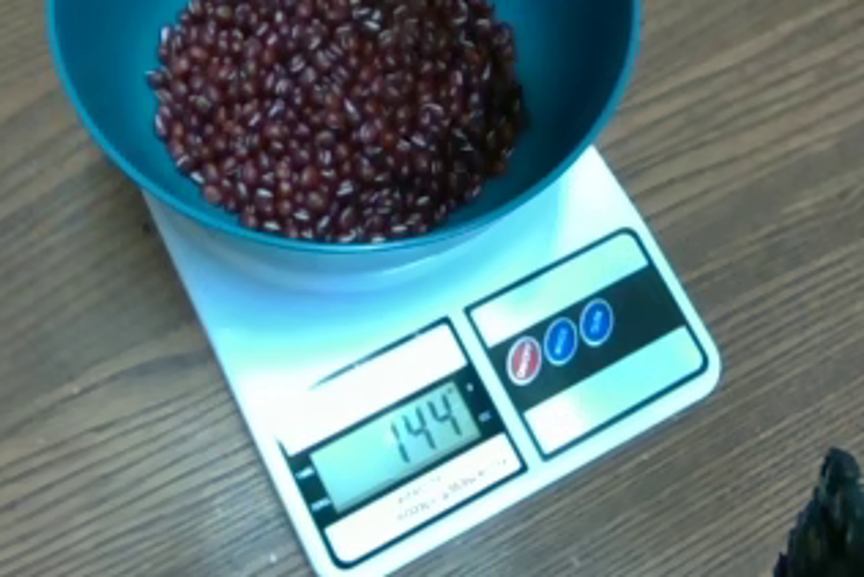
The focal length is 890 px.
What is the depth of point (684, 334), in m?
0.30
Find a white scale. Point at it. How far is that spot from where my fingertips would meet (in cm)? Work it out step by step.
Where the fingertips would meet: pixel (376, 522), depth ≈ 9.5 cm
White scale: pixel (441, 373), depth ≈ 29.0 cm
Forward = object depth − fingertip depth = 29.0 − 9.5 = 19.5 cm
Right of the fingertips ≈ 1.9 cm
Down from the fingertips ≈ 2.0 cm
Straight-line distance = √(forward² + right² + down²) = √(19.5² + 1.9² + 2.0²) = 19.7 cm
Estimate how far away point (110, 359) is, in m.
0.31
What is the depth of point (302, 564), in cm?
28.3
